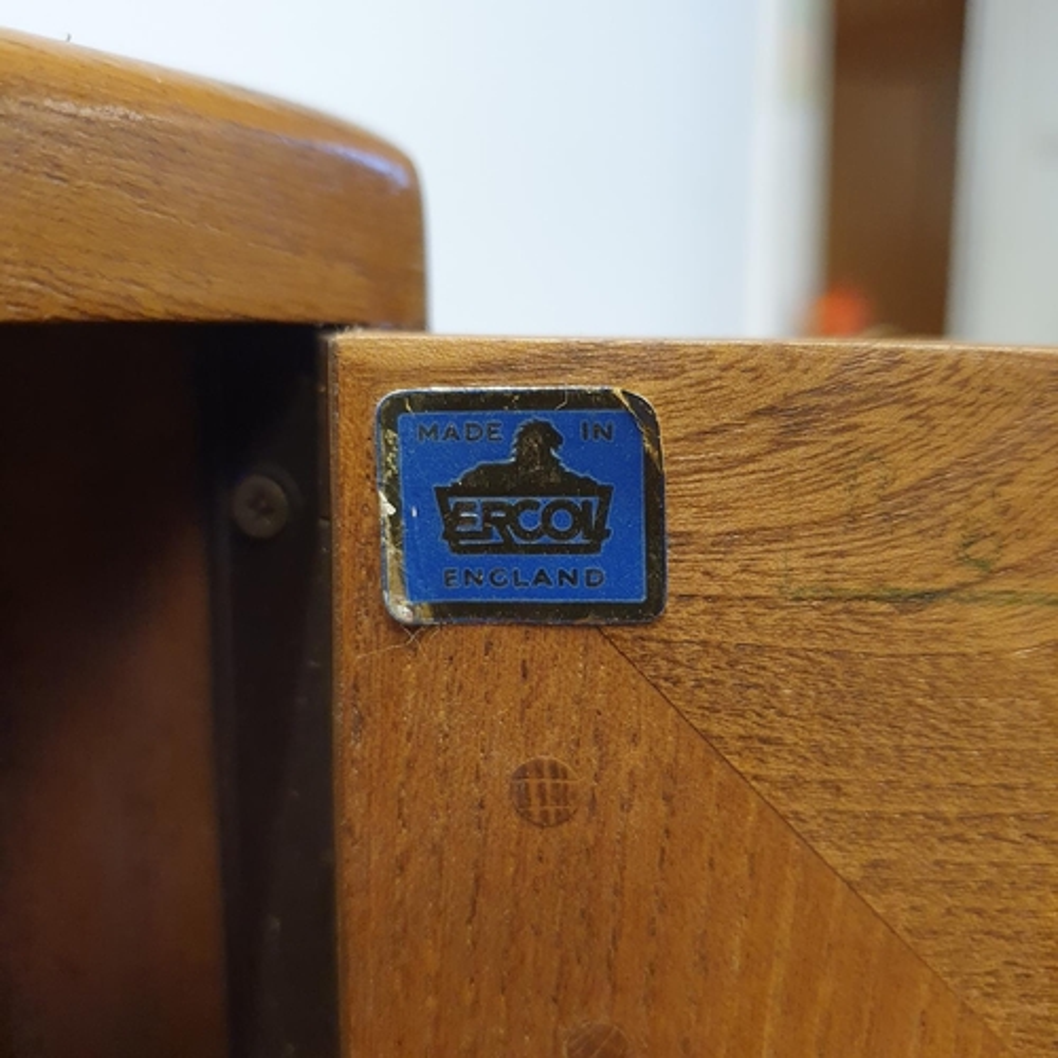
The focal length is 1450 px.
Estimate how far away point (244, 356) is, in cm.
15.3
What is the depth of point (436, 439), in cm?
12.1
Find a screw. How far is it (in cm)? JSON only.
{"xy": [261, 506], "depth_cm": 15.5}
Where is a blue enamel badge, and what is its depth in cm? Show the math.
Location: (521, 506)
Opposite edges: (379, 491), (663, 519)
Size in the image = √((663 − 379)² + (519 − 491)²) = 285 px
True size ≈ 2.4 cm
Depth = focal length × true size ÷ size in the image = 1450 × 2.4 ÷ 285 = 12.2 cm
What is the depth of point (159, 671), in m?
0.16
